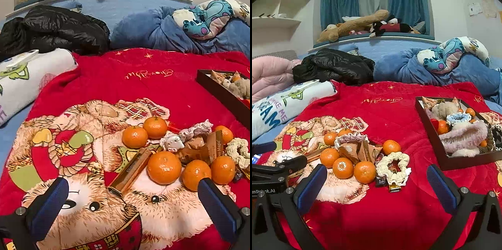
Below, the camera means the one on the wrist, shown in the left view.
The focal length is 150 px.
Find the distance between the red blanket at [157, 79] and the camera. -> Close to 42.6cm.
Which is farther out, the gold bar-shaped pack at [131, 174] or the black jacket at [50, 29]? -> The black jacket is farther.
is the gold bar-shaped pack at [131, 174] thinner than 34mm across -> Yep
